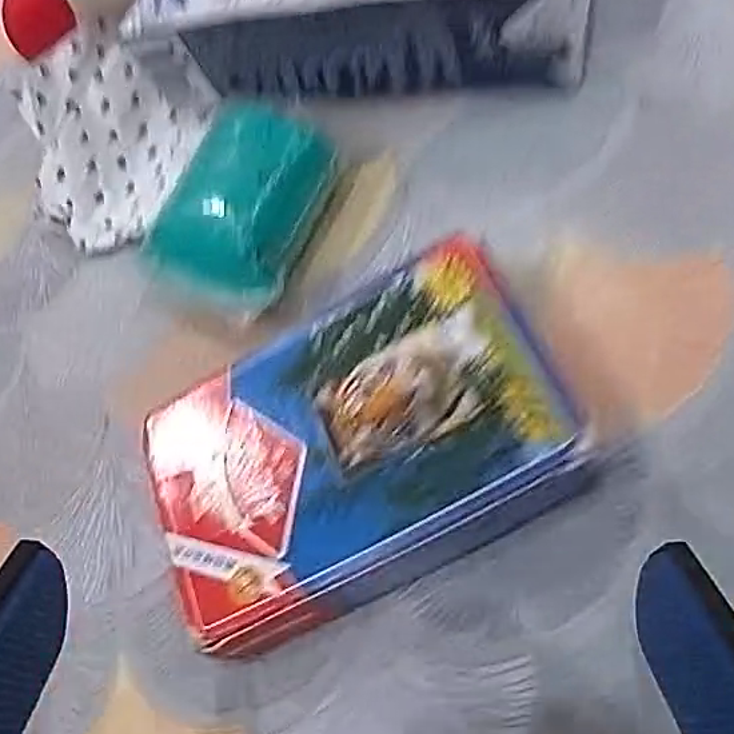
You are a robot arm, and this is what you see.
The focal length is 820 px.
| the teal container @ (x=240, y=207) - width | 3.9 centimeters. |
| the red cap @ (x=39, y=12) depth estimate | 26.8 centimeters. |
